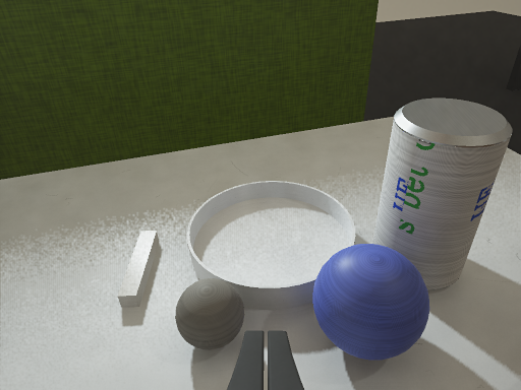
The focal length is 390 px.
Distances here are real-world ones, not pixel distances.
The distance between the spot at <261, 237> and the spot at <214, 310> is 11 cm.
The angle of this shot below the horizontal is 34°.
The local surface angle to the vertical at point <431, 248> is 0°.
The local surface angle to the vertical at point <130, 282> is 90°.
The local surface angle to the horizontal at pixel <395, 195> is 90°.
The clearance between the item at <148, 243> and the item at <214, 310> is 4 cm.
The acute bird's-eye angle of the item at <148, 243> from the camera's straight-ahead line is 0°.
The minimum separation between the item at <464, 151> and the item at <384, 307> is 2 cm.
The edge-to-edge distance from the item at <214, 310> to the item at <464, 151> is 11 cm.
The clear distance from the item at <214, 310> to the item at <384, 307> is 4 cm.
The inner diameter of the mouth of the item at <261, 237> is 13 cm.
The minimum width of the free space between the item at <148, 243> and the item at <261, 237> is 3 cm.
